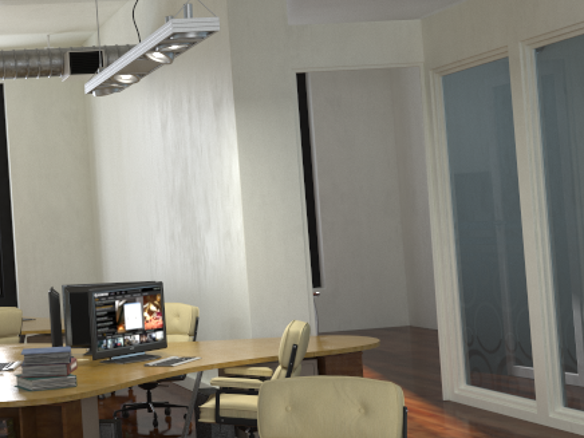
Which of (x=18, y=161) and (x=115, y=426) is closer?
(x=115, y=426)

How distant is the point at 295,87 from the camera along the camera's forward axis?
10.8m

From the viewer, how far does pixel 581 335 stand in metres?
9.42

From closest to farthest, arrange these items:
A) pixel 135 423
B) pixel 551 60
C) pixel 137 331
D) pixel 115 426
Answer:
pixel 115 426 → pixel 137 331 → pixel 551 60 → pixel 135 423

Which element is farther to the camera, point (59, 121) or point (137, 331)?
point (59, 121)

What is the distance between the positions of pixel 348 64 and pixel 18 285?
7.55 m

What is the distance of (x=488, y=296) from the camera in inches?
418

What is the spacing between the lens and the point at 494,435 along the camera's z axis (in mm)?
9421

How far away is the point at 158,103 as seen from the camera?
515 inches

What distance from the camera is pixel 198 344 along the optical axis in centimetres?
967

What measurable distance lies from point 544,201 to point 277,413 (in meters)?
4.96

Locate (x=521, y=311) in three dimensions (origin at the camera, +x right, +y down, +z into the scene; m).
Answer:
(1.76, 0.73, 10.17)

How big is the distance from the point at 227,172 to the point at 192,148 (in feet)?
3.70

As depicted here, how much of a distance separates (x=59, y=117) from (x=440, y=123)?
24.4 ft

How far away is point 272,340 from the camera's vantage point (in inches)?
383

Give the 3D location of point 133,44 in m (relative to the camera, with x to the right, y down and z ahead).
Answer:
(-1.75, -1.95, 13.25)

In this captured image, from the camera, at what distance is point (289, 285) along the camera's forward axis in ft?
35.2

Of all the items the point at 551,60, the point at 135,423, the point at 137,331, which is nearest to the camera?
the point at 137,331

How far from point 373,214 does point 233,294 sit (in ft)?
25.6

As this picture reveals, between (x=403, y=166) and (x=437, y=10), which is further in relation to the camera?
(x=403, y=166)

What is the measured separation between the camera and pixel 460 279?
11.1 m

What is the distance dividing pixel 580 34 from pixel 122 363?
13.1ft

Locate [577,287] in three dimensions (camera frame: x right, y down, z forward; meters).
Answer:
(2.02, 0.49, 9.43)
